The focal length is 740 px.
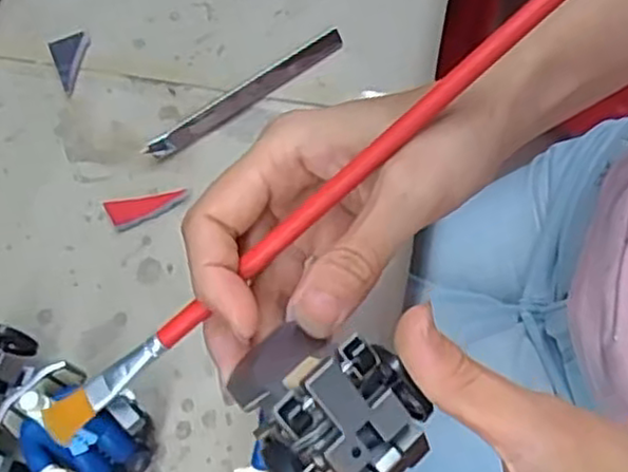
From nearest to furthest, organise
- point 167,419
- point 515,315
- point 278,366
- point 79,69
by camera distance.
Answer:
point 278,366
point 167,419
point 79,69
point 515,315

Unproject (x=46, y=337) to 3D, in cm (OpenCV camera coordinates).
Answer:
(-12.6, 4.8, 36.5)

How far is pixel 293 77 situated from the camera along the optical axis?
1.361ft

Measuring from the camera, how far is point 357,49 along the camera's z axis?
425mm

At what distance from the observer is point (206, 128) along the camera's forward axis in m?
0.403

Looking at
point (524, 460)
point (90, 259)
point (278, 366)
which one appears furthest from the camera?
point (90, 259)

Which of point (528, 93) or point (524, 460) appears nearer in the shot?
point (524, 460)

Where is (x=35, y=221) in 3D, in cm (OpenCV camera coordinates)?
(-14.1, -0.8, 39.0)

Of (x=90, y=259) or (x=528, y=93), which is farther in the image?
(x=90, y=259)

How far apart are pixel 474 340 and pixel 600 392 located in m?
0.110

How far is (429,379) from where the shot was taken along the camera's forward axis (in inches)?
7.98

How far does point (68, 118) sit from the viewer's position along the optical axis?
1.362 feet

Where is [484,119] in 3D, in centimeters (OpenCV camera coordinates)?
(5.9, -4.0, 25.0)

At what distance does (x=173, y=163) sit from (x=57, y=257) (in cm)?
7.5

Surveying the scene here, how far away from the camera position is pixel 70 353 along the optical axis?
36.1cm

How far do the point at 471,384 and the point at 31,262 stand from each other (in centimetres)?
25.8

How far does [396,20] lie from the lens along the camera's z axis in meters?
0.431

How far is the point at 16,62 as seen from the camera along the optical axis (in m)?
0.435

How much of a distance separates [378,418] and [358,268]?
0.167 feet

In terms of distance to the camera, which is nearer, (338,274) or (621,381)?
(338,274)

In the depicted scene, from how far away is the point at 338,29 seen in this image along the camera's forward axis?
0.420 metres

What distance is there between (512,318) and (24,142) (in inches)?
12.80

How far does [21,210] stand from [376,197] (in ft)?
0.759
